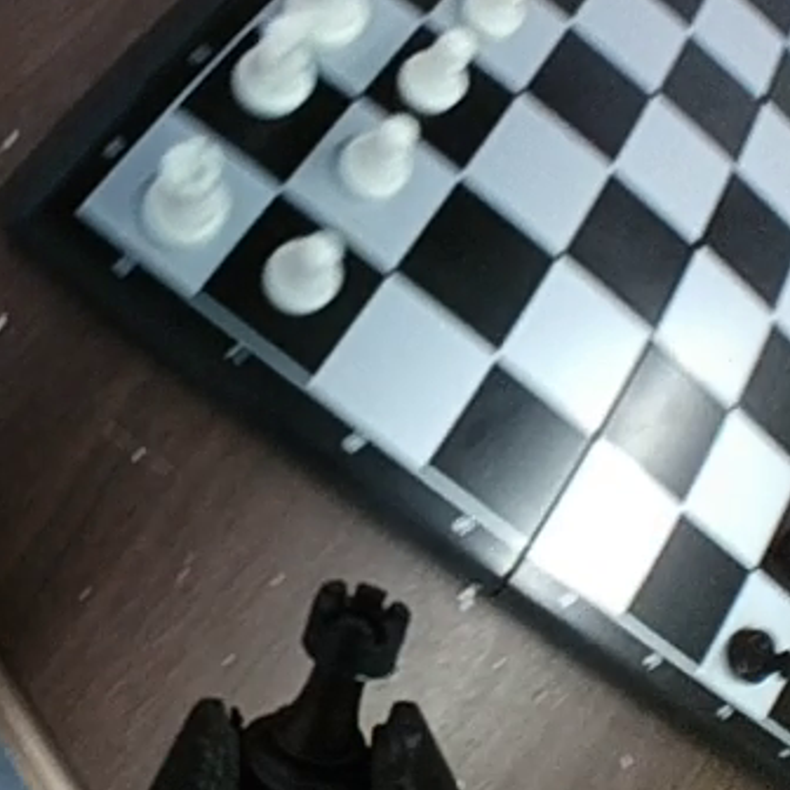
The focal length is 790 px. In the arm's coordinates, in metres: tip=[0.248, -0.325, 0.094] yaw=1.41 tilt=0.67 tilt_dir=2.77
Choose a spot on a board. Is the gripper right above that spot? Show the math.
Board: pixel (697, 189)
Where the gripper would land: (306, 739)
Error right in the image ≈ 0.121 m
Error up in the image ≈ 0.114 m
Image right, in the arm's axes = (cos(yaw), sin(yaw)) = (cos(1.41), sin(1.41)) = (0.160, 0.987)
Image up, in the arm's axes = (-sin(yaw), cos(yaw)) = (-0.987, 0.160)
Move = error right · image right + error up · image up = 0.121 · (0.160, 0.987) + 0.114 · (-0.987, 0.160) = (-0.093, 0.138) m
Goal = tip + move = (0.248, -0.325) + (-0.093, 0.138) = (0.155, -0.187) m
Distance to move = √((-0.093)² + 0.138²) = 0.166 m
Lined up (within 0.02 m)? 0.166 ≥ 0.02, so no
